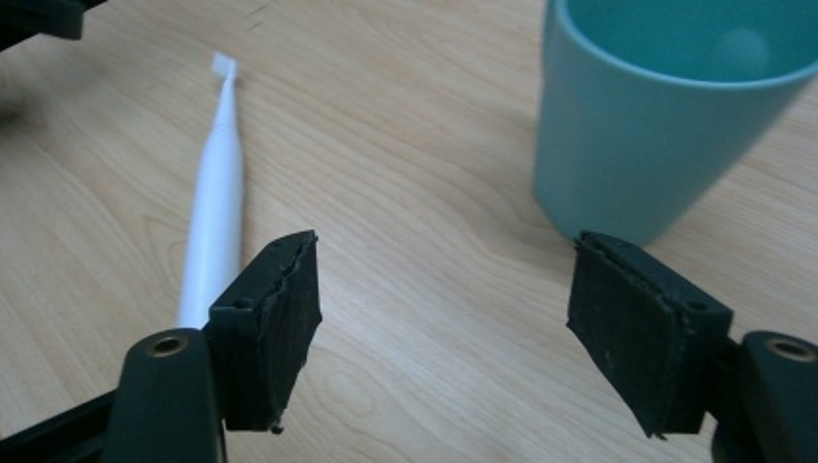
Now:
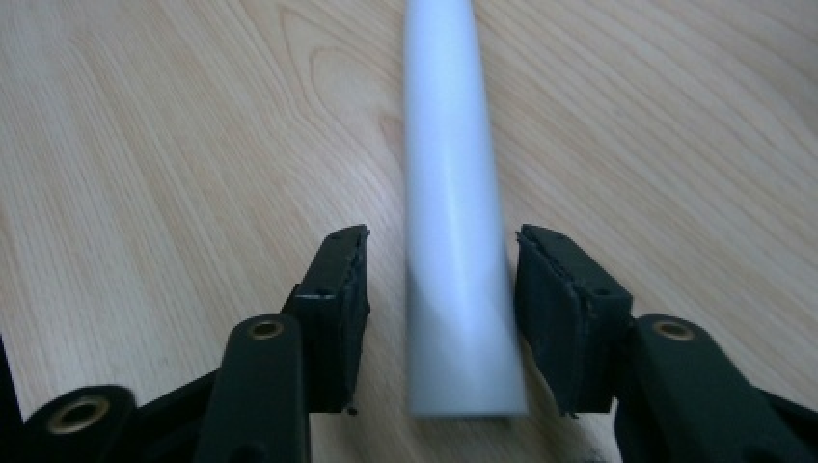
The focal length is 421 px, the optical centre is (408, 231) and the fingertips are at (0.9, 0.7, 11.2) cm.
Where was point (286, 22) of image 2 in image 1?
[150, 228]
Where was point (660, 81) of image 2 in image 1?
[393, 221]
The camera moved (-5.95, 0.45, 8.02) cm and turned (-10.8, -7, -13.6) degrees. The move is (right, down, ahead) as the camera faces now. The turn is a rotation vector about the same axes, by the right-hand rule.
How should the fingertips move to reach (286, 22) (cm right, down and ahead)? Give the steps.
In image 1: (150, 228)
Lens distortion: small
Corrected for the turn = (150, 228) rotated by (10.8, 7, 13.6) degrees = (226, 98)
Shift in y = 98 − 22 = 76 px
Pixels from centre = 98 − 231 = -133 px
Depth = (focal length × move down − pixels from centre × move ahead) / shift = (421 × 0.45 − (-133) × 8.02) / 76 = (189.45 − (-1066.66)) / 76 = 1256.11 / 76 = 16.5 cm
Right of the camera = (x − centre x) × depth / focal length = (286 − 408) × 16.5 / 421 = -4.8 cm
Down from the camera = (y − centre y) × depth / focal length = (22 − 231) × 16.5 / 421 = -8.2 cm
Offset = (right, down, depth) − fingertips = (-4.8, -8.2, 16.5) − (0.9, 0.7, 11.2) = (-5.7, -8.9, 5.3) cm
Would the fingertips close on that exact spot? no
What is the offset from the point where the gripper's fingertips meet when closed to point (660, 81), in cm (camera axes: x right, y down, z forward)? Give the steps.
In image 1: (393, 221)
Lens distortion: small
Corrected for the turn = (393, 221) rotated by (10.8, 7, 13.6) degrees = (457, 144)
Shift in x = 457 − 660 = -203 px
Pixels from centre = 457 − 408 = 49 px
Depth = (focal length × move right − pixels from centre × move ahead) / shift = (421 × (-5.95) − 49 × 8.02) / (-203) = (-2504.95 − 392.98) / (-203) = -2897.93 / (-203) = 14.3 cm
Right of the camera = (x − centre x) × depth / focal length = (660 − 408) × 14.3 / 421 = 8.6 cm
Down from the camera = (y − centre y) × depth / focal length = (81 − 231) × 14.3 / 421 = -5.1 cm
Offset = (right, down, depth) − fingertips = (8.6, -5.1, 14.3) − (0.9, 0.7, 11.2) = (7.7, -5.8, 3.1) cm
Would the fingertips close on that exact spot? no
